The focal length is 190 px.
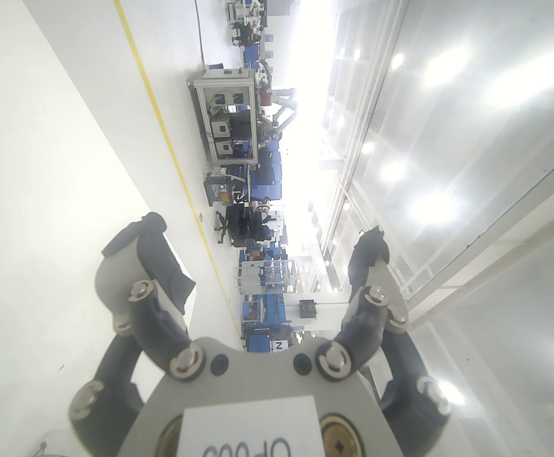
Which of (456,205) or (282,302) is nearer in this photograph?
(456,205)

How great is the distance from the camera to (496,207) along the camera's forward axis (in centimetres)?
295.2

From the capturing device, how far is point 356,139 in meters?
5.552

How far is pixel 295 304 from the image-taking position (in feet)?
20.395

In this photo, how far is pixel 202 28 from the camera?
2.960 m

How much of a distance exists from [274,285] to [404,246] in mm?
3691

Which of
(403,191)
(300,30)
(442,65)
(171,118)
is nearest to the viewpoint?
(171,118)

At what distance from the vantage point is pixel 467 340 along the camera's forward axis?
3.743 meters

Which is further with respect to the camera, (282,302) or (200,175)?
(282,302)

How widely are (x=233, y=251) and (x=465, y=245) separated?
478.0 cm

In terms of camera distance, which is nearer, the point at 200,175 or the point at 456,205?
the point at 200,175

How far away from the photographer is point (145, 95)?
173.1cm

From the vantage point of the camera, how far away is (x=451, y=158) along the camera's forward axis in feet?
11.299

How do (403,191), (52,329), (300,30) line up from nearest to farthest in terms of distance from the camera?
(52,329) < (403,191) < (300,30)

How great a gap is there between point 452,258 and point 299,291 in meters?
4.414

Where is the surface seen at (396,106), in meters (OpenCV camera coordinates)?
(2.984, -2.760, 4.424)

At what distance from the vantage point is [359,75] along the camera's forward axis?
17.386 feet

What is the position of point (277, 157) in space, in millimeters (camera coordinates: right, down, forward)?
(199, -1287, 3573)

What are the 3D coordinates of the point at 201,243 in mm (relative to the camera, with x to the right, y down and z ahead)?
(-1005, 250, 2954)

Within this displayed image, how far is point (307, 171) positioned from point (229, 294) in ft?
15.094

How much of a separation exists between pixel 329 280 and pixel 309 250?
1.264m

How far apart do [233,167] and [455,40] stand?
4.212 m

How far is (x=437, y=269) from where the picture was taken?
4.020m
